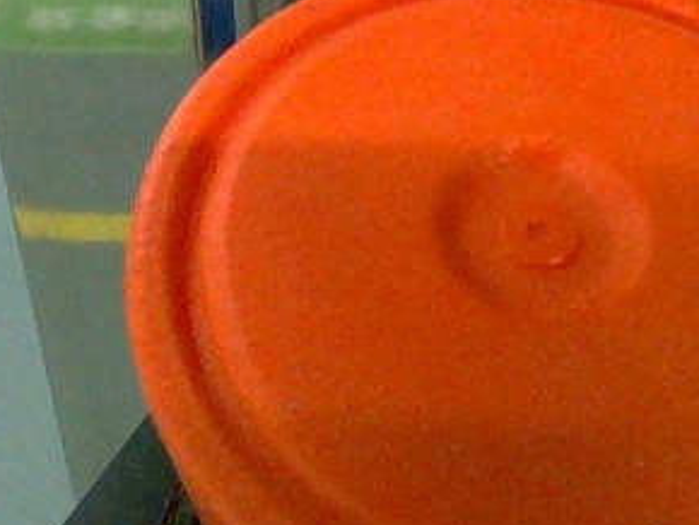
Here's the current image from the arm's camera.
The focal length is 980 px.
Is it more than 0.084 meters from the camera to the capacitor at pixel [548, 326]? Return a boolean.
False
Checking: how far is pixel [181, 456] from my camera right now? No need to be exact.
Approximately 6 centimeters.
